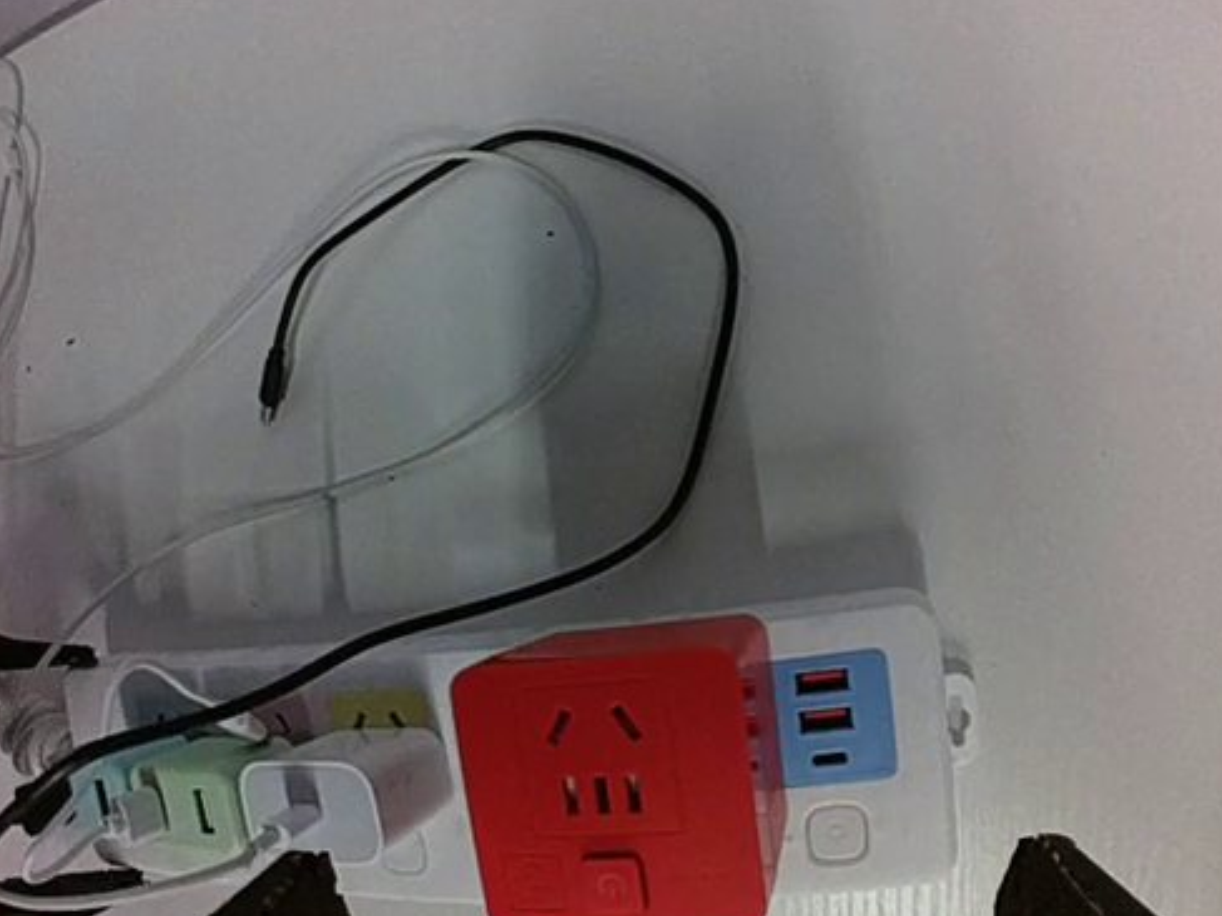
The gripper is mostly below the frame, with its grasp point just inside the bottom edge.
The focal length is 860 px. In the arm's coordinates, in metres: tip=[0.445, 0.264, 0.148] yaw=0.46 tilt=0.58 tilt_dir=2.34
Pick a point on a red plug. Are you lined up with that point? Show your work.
Red plug: pixel (621, 749)
Going straight down, the gripper lands at: (737, 776)
Error right in the image ~ -0.021 m
Error up in the image ~ 0.005 m
Image right, in the arm's axes = (cos(yaw), sin(yaw)) = (cos(0.46), sin(0.46)) = (0.896, 0.444)
Image up, in the arm's axes = (-sin(yaw), cos(yaw)) = (-0.444, 0.896)
Move = error right * image right + error up * image up = -0.021 * (0.896, 0.444) + 0.005 * (-0.444, 0.896) = (-0.021, -0.005) m
New position = tip + move = (0.445, 0.264) + (-0.021, -0.005) = (0.424, 0.259) m
Length of the move = sqrt((-0.021)**2 + (-0.005)**2) = 0.022 m
Lined up (within 0.02 m)? 0.022 >= 0.02, so no
